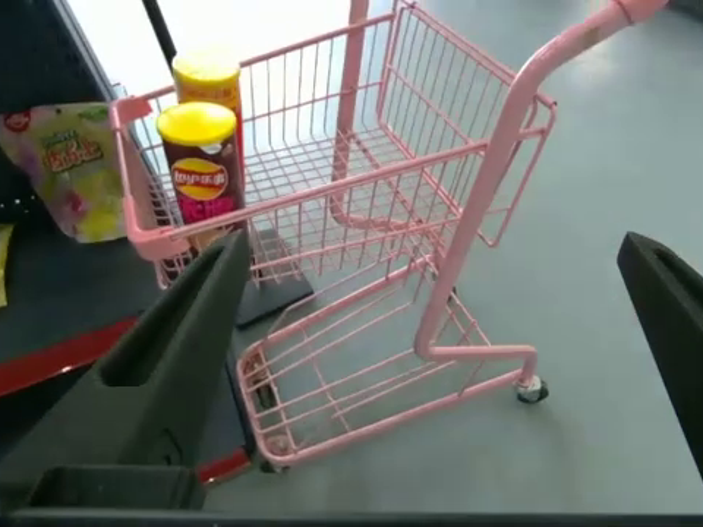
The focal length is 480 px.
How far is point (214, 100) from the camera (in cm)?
52.2
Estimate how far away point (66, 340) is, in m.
0.651
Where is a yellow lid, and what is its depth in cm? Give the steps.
Pixel: (194, 123)
Opposite edges: (157, 123), (235, 123)
Apparent span = 235 - 157 = 78 px
Actual span: about 6.7 cm
Distance = focal length * actual span / apparent span = 480 * 6.7 / 78 = 41.2 cm
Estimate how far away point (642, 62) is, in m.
2.200
